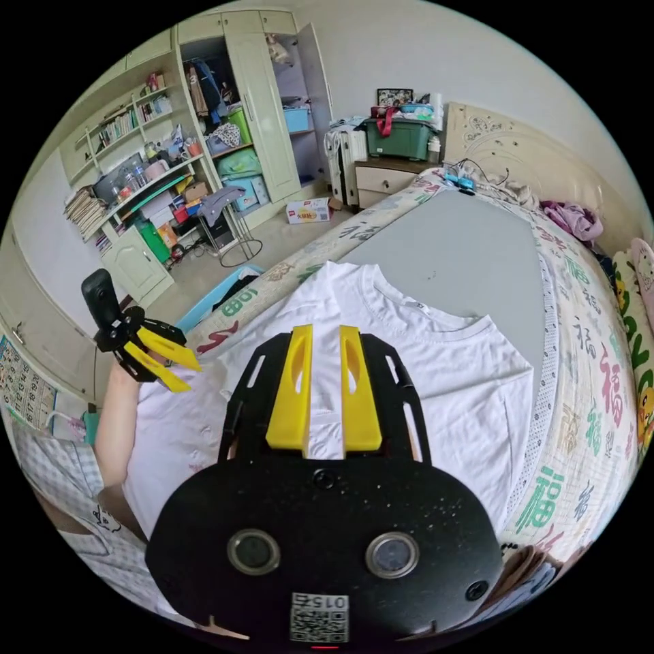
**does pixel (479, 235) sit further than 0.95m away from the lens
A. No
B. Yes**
A. No

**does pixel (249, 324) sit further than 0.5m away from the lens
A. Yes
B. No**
B. No

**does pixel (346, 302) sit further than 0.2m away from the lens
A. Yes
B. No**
A. Yes

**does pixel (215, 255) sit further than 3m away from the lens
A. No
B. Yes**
A. No

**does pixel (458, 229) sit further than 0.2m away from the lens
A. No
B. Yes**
B. Yes

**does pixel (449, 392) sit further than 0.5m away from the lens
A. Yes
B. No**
B. No

